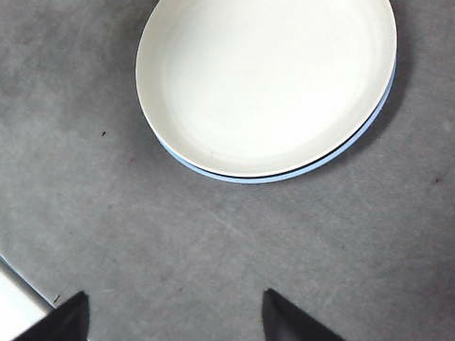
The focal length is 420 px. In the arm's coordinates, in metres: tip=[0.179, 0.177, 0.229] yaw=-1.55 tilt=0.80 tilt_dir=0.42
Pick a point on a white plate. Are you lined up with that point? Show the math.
White plate: at (261, 74)
Going straight down, the gripper lands at: (279, 336)
Error right in the image ≈ 0.004 m
Error up in the image ≈ 0.211 m
Image right, in the arm's axes = (cos(yaw), sin(yaw)) = (cos(-1.55), sin(-1.55)) = (0.021, -1.000)
Image up, in the arm's axes = (-sin(yaw), cos(yaw)) = (1.000, 0.021)
Move = error right * image right + error up * image up = 0.004 * (0.021, -1.000) + 0.211 * (1.000, 0.021) = (0.211, 0.000) m
Goal = tip + move = (0.179, 0.177) + (0.211, 0.000) = (0.390, 0.177) m
Length of the move = sqrt(0.211^2 + 0.000^2) = 0.211 m
Lined up (within 0.02 m)? 0.211 >= 0.02, so no
